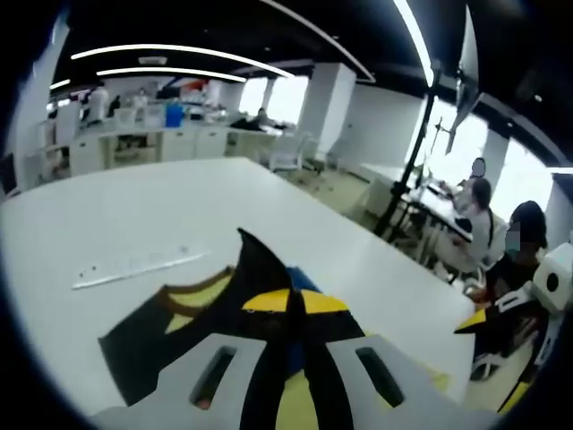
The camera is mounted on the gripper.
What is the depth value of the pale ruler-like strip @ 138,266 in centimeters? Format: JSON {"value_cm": 24}
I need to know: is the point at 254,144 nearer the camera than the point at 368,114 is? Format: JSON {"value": true}
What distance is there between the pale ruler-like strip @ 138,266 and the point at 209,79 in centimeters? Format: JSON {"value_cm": 700}
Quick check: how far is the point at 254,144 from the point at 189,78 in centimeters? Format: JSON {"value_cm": 467}
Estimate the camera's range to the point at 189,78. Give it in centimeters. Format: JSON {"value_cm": 450}
